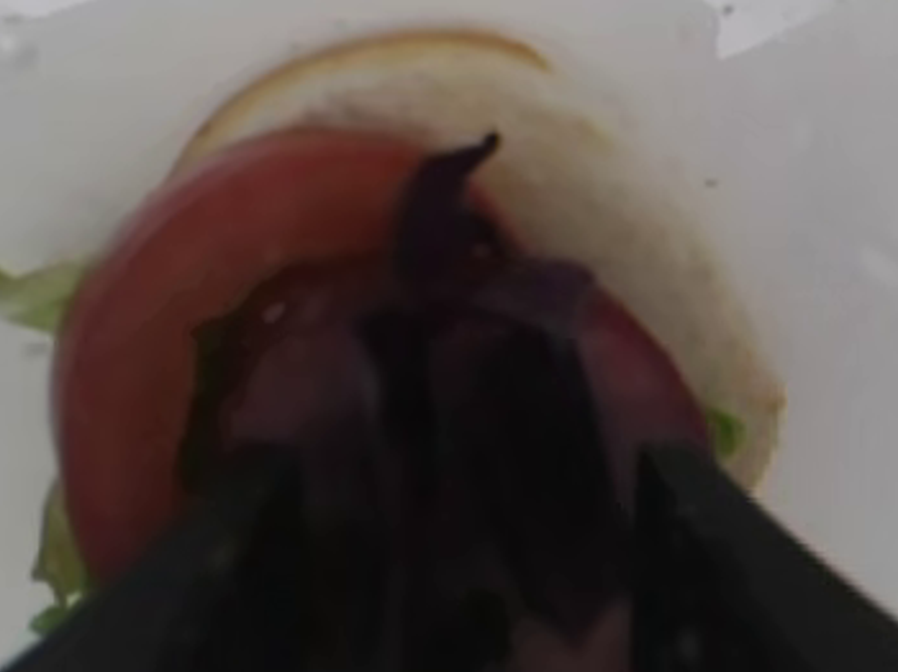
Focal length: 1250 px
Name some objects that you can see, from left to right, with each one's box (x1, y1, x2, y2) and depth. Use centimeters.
- green lettuce leaf: [31, 482, 92, 634]; 14.5 cm
- bread bun: [177, 31, 783, 487]; 14.8 cm
- green lettuce leaf: [706, 408, 747, 462]; 15.6 cm

